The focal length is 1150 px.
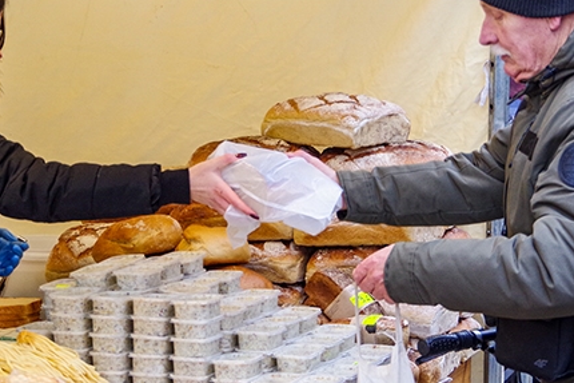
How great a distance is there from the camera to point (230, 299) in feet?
12.0

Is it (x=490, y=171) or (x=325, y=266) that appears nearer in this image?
(x=490, y=171)

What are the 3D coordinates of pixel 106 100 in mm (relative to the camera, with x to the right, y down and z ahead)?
(-855, -429, 5377)

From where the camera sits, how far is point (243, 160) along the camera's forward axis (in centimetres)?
331

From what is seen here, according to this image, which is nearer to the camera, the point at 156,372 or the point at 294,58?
the point at 156,372

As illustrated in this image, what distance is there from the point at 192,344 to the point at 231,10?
2261mm

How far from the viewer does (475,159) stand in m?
3.49

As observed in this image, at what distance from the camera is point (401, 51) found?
16.2 ft

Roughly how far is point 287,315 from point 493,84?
1.45 m

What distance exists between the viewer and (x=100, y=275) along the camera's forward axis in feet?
11.6

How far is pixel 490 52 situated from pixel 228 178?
5.76 feet

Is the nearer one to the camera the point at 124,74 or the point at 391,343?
the point at 391,343

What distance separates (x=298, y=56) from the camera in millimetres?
5156

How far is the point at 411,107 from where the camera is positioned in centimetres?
493

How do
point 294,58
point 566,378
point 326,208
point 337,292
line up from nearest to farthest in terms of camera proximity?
point 566,378
point 326,208
point 337,292
point 294,58

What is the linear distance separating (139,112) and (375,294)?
2688 mm

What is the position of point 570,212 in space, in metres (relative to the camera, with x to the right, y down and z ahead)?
(0.61, 0.05, 2.50)

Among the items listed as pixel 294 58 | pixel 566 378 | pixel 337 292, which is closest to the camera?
pixel 566 378

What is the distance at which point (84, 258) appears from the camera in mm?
4331

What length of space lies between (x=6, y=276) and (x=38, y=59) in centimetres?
146

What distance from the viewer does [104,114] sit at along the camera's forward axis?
17.7ft

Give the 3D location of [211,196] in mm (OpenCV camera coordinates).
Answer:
(-213, 15, 3225)

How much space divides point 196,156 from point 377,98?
89 centimetres
